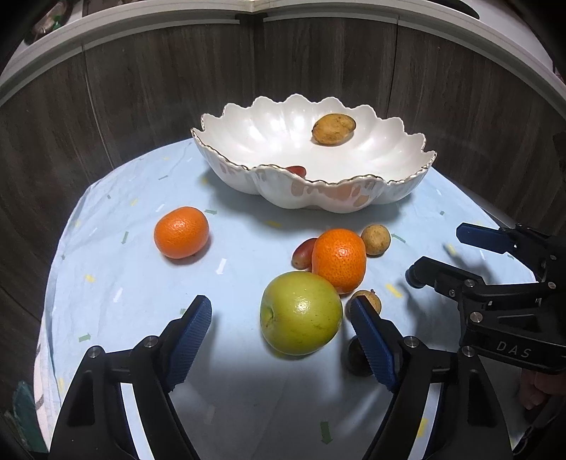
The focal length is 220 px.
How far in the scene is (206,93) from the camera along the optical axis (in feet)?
1.382

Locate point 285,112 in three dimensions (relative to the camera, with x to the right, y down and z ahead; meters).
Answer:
(0.008, -0.214, 0.320)

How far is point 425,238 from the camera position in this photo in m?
0.185

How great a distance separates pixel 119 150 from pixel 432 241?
0.535m

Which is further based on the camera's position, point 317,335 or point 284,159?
point 284,159

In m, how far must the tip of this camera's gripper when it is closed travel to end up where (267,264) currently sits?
0.043

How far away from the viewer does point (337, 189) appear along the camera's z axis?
14.2 cm

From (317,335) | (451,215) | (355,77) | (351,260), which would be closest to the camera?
(317,335)

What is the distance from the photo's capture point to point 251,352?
122mm

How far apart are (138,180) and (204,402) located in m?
0.296

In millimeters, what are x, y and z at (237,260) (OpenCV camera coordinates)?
(-34, 17, 171)

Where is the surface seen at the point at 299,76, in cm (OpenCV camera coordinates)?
(4.7, -41.2, 43.3)

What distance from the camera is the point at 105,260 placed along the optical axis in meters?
0.163

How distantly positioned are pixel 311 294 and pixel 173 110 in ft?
1.612

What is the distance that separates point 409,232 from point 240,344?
184 mm

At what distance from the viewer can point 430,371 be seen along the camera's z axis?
0.050 meters

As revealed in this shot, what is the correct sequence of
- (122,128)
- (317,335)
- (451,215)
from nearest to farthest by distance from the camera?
(317,335) < (451,215) < (122,128)

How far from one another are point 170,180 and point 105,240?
0.386ft

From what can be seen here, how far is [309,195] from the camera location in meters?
0.153

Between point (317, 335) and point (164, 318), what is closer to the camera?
point (317, 335)

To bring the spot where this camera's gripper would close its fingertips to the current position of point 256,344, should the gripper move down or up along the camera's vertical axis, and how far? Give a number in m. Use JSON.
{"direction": "down", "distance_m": 0.031}

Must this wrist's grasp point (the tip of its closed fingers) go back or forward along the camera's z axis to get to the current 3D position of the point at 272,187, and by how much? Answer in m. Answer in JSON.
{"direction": "forward", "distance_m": 0.019}

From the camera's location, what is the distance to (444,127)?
30.7 centimetres

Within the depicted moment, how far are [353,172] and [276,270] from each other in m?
0.171

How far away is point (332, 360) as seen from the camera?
0.118m

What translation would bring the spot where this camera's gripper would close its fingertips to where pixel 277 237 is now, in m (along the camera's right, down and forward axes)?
(-0.002, -0.037, 0.058)

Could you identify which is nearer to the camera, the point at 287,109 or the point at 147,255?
the point at 147,255
